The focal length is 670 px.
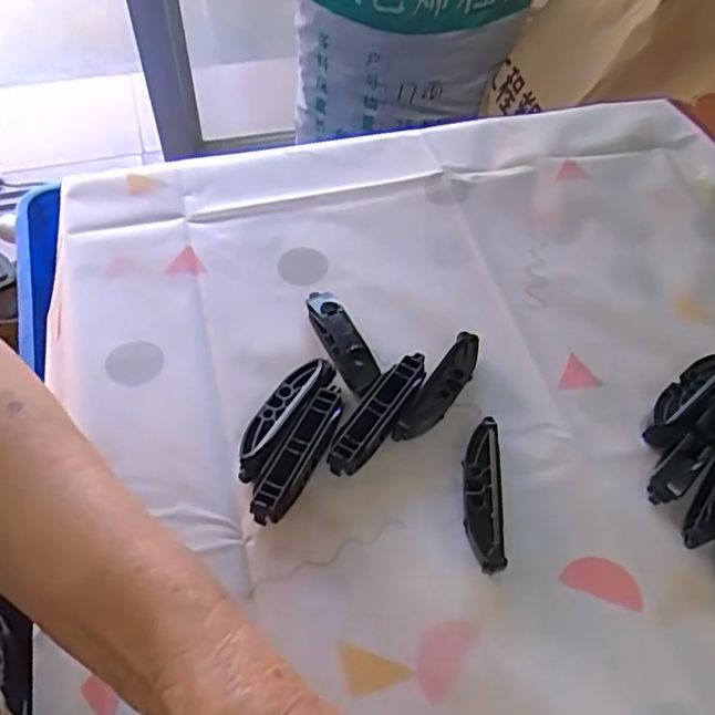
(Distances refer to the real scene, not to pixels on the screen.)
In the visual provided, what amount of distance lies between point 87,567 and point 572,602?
0.221 metres

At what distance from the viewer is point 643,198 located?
1.561 feet

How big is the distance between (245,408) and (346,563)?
101 millimetres

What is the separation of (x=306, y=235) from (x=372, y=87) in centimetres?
56.0

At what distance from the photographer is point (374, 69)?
0.926 m

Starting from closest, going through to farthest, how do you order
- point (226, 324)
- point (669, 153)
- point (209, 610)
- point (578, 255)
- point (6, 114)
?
point (209, 610) < point (226, 324) < point (578, 255) < point (669, 153) < point (6, 114)

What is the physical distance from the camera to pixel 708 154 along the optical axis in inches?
19.42

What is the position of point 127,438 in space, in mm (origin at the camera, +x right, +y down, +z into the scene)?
(-121, 43, 353)

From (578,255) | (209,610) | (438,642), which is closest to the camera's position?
(209,610)

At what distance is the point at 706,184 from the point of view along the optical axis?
48.3 cm

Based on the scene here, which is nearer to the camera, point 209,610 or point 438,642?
point 209,610

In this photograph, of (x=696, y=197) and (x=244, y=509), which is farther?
(x=696, y=197)

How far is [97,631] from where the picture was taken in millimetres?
225

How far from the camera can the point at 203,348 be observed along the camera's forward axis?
39.2 cm

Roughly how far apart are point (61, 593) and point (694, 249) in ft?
1.363

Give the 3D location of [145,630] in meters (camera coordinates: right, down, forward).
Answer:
(-0.069, 0.089, 0.218)

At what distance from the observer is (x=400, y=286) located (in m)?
0.421

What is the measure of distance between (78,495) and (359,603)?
0.143 metres

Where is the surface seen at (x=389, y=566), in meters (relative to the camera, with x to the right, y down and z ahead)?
(0.015, 0.102, 0.327)

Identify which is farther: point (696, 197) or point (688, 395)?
point (696, 197)

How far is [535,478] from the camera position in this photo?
356 millimetres

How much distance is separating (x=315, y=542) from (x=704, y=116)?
18.29 inches

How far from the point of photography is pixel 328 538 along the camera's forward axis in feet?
1.086
